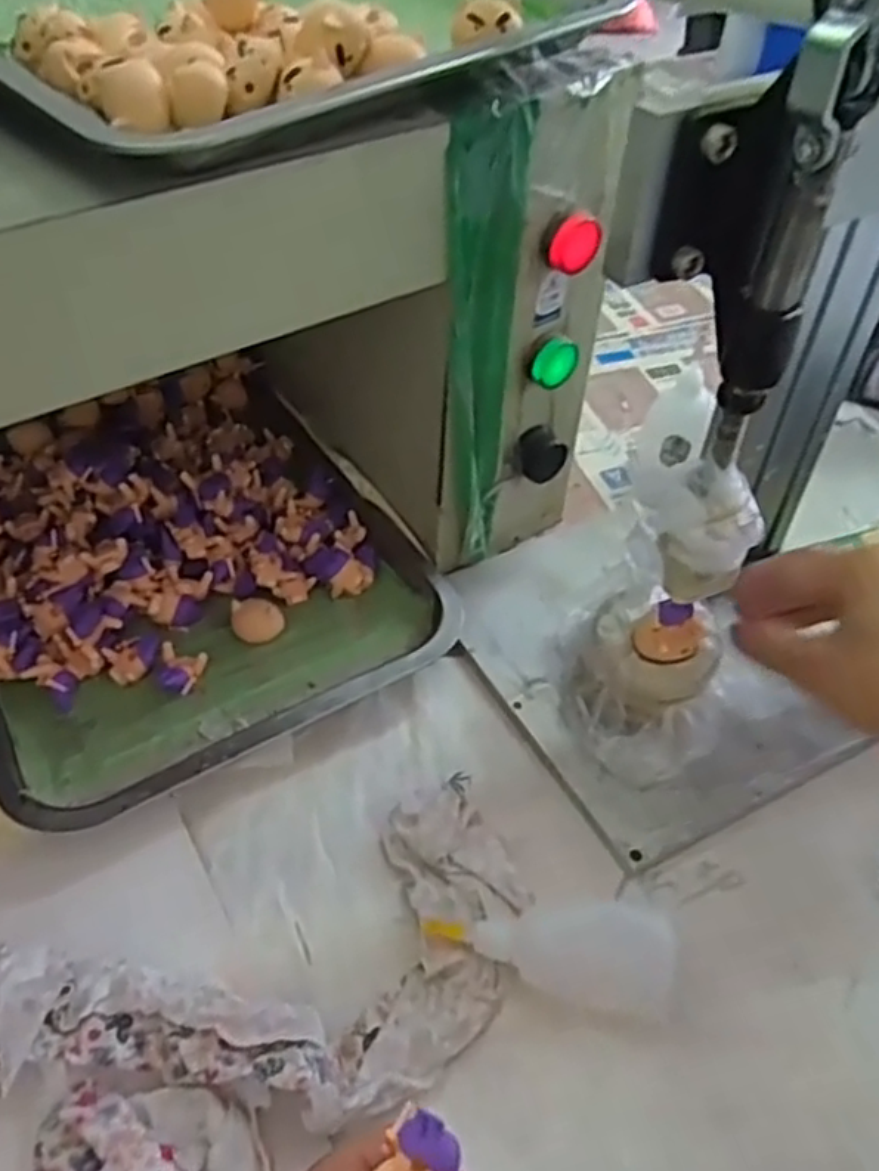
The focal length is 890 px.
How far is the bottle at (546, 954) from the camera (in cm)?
38.2
